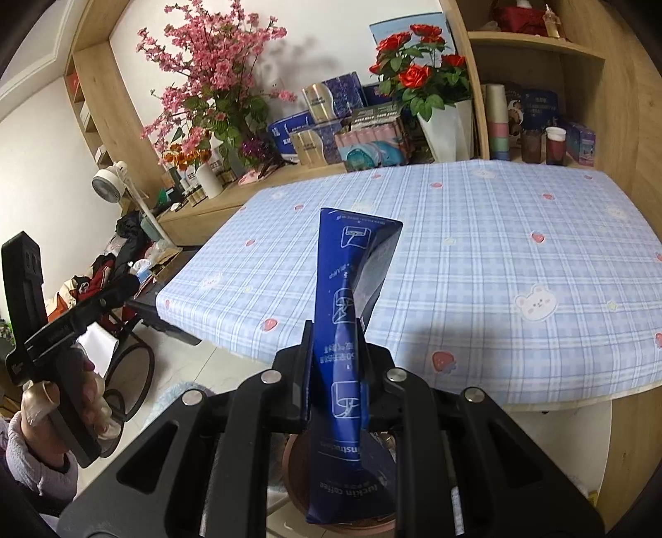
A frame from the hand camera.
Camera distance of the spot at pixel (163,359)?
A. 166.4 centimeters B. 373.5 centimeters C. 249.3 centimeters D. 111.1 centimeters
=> D
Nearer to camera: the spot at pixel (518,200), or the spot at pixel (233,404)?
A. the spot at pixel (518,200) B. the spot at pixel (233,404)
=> B
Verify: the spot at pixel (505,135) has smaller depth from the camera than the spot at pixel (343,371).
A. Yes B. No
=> B
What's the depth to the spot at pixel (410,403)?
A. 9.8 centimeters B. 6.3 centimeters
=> B
